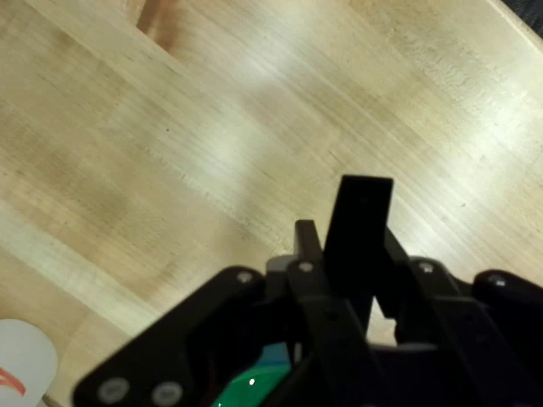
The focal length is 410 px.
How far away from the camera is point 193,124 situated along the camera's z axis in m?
0.239

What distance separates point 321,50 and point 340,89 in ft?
0.077

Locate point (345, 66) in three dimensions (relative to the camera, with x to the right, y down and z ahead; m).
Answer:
(0.041, -0.076, 0.229)

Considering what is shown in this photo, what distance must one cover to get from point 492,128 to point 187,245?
19.0 centimetres

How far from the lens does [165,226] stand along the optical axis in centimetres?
25.4

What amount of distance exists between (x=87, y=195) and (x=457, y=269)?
229 millimetres

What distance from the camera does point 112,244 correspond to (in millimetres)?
258

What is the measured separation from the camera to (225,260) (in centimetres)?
25.8

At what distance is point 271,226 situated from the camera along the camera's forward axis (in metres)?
0.252

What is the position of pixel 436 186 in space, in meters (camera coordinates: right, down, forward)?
(0.096, -0.010, 0.243)

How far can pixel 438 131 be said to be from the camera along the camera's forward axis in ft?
0.772

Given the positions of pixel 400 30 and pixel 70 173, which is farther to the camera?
pixel 70 173

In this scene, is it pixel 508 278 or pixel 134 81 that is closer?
pixel 508 278

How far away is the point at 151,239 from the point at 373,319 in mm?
148

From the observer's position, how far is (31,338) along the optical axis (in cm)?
26.4

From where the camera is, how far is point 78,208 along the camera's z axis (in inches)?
9.97

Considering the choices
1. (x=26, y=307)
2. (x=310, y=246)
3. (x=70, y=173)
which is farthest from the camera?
(x=26, y=307)

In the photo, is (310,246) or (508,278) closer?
(508,278)

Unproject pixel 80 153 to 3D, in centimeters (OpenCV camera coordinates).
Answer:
(-11.3, -3.0, 24.5)

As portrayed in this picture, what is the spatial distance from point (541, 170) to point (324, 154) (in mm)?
124

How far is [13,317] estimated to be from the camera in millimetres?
272

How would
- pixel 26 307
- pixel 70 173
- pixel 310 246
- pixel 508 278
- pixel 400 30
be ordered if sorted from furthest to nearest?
pixel 26 307 > pixel 70 173 > pixel 400 30 > pixel 310 246 > pixel 508 278
